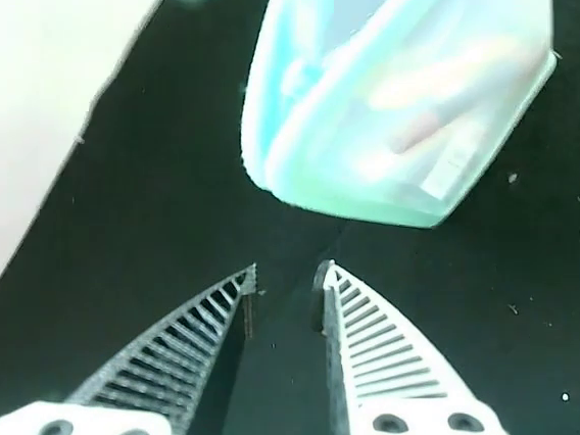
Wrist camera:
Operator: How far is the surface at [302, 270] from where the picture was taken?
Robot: about 35 cm
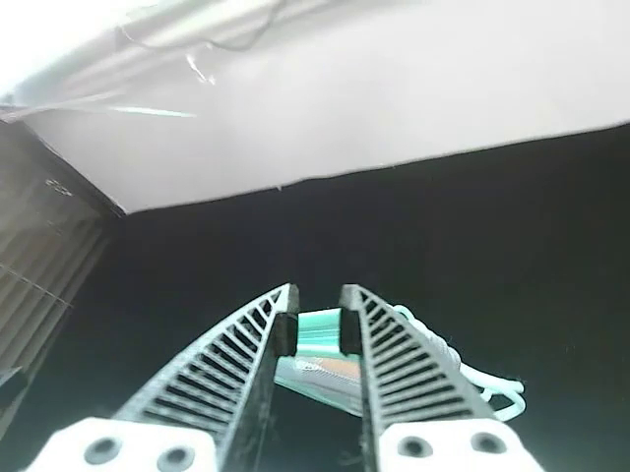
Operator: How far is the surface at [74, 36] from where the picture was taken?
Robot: about 48 cm
